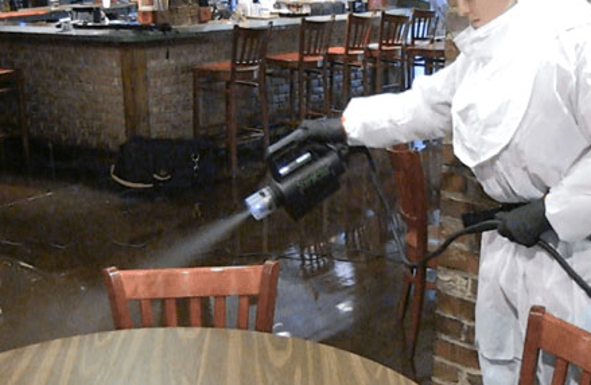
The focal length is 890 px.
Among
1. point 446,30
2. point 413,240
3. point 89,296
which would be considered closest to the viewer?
point 446,30

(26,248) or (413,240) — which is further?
(26,248)

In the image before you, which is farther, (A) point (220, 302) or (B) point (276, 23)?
(B) point (276, 23)

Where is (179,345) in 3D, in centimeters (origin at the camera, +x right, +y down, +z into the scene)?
(-26, 34, 198)

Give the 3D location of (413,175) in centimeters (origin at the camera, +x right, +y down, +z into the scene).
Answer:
(43, -6, 325)

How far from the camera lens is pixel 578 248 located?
2.11m

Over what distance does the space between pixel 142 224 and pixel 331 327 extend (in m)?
1.88

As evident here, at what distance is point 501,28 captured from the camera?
2.08 metres

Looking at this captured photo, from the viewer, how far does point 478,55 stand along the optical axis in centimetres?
215

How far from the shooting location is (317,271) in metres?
4.50

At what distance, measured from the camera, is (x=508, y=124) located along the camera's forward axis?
2.06 meters

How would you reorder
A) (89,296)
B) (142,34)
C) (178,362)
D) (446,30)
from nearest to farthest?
(178,362) → (446,30) → (89,296) → (142,34)

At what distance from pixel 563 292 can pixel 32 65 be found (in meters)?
6.05

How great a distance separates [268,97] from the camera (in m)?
7.64

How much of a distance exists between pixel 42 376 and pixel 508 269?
1.13 m

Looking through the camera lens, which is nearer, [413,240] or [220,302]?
[220,302]

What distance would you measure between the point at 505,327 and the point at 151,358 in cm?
92

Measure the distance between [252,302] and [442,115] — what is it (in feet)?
5.40

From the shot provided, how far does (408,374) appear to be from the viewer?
11.1 ft

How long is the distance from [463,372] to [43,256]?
2752 millimetres

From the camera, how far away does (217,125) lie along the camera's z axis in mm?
7209

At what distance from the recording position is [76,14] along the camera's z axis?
296 inches

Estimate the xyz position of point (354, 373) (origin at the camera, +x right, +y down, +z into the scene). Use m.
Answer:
(0.12, 0.37, 1.83)
